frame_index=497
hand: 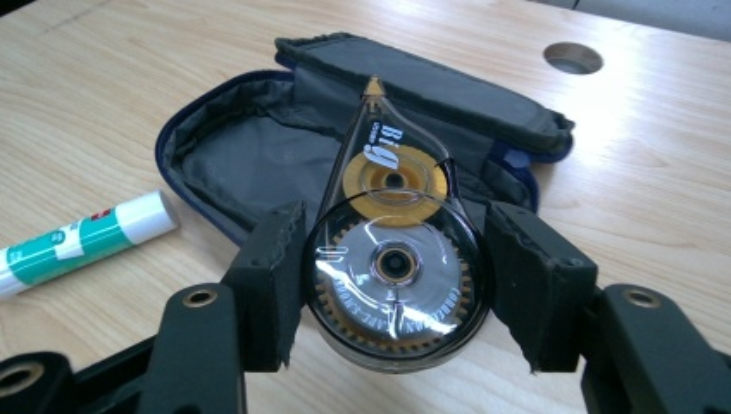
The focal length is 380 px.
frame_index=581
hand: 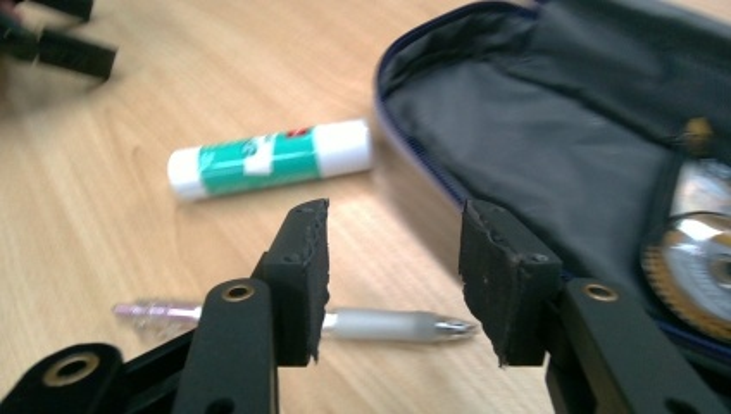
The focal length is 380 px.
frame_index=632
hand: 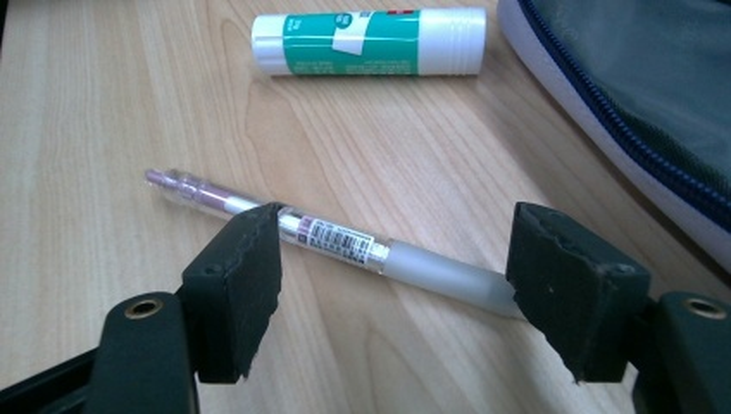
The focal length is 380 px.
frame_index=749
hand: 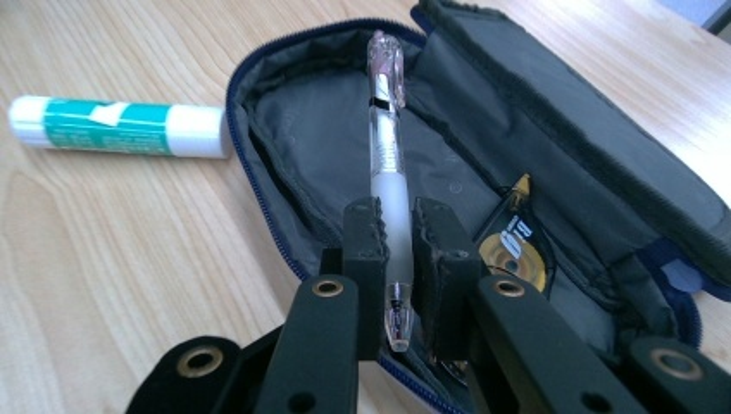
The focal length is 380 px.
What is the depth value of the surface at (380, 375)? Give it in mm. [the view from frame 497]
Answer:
~180 millimetres.
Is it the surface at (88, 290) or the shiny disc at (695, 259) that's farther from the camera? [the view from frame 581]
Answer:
The surface at (88, 290).
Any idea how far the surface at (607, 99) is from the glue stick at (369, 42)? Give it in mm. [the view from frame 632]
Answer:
~87 millimetres.
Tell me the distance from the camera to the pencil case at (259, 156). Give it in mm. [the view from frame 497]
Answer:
~254 millimetres.
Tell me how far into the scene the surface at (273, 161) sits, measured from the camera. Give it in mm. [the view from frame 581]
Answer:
~177 millimetres.
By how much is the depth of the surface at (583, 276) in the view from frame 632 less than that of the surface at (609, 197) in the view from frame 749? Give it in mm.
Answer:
90 millimetres.
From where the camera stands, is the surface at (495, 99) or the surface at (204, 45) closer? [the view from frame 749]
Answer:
The surface at (495, 99).
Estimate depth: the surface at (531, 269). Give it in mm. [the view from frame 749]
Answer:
~154 millimetres.
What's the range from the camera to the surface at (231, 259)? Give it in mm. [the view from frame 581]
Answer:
~173 millimetres.
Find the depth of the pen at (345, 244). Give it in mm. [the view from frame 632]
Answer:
~118 millimetres.
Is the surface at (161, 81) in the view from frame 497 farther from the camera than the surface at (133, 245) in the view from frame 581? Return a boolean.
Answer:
True
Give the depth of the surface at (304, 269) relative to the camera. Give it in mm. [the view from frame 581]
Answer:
~73 millimetres.
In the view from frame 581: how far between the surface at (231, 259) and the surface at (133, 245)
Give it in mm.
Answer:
~53 millimetres.
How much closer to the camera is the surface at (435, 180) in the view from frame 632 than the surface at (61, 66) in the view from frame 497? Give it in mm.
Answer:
211 millimetres.
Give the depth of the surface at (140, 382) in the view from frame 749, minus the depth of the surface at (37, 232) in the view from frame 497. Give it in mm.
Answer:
-93 millimetres.
